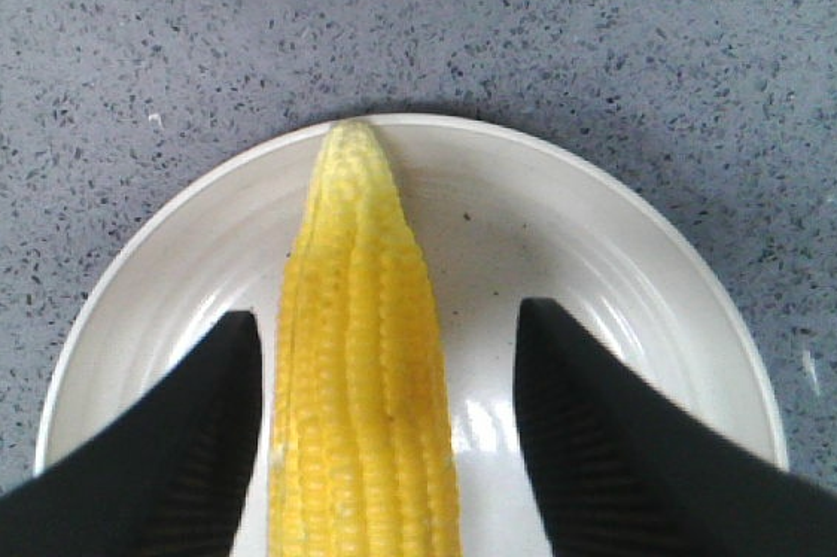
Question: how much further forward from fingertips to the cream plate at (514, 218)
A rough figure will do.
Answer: about 0.09 meters

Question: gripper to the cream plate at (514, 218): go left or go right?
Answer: right

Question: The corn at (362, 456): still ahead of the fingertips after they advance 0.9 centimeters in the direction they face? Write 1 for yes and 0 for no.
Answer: 1

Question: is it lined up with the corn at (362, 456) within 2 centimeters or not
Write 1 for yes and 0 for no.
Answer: 0

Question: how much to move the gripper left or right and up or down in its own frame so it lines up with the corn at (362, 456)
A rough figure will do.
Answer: 0.01 meters left, then 0.04 meters down

